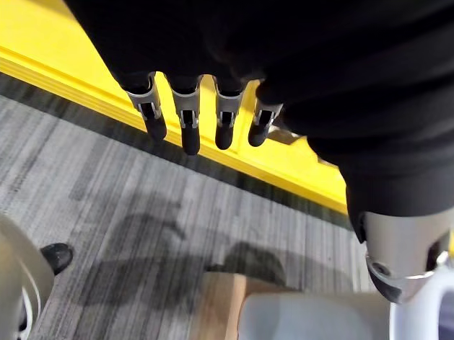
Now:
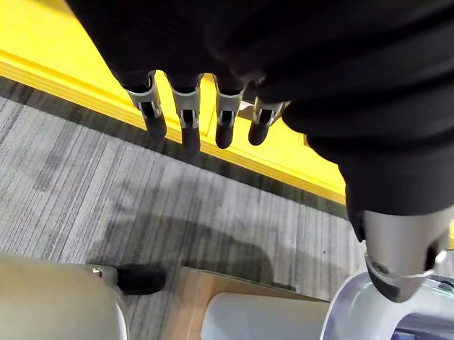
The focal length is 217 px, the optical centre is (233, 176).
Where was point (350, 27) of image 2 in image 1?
on the gripper
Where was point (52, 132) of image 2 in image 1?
[86, 144]
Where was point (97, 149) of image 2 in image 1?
[127, 162]
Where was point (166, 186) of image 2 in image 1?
[189, 197]
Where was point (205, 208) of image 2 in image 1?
[223, 217]
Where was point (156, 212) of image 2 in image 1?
[181, 220]
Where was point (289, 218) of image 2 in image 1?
[297, 227]
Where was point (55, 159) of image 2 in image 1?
[89, 170]
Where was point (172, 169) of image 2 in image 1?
[194, 181]
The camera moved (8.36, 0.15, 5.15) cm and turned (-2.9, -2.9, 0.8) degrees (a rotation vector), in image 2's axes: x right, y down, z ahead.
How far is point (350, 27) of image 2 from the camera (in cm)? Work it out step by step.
Match in image 1: it moves with the camera, so can't triangulate
Depth ≈ 4.3 cm
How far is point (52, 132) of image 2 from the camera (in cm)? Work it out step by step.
Match in image 1: (86, 144)
Lens distortion: small
Without the rotation = (86, 144) rotated by (2.9, 2.9, -0.8) degrees = (100, 136)
Parallax in x = 100 − 52 = 48 px
Pixels from centre = 100 − 233 = -133 px
Depth = (focal length × move right − pixels from centre × move ahead) / parallax = (217 × 8.36 − (-133) × 5.15) / 48 = (1814.12 − (-684.95)) / 48 = 2499.07 / 48 = 52.1 cm
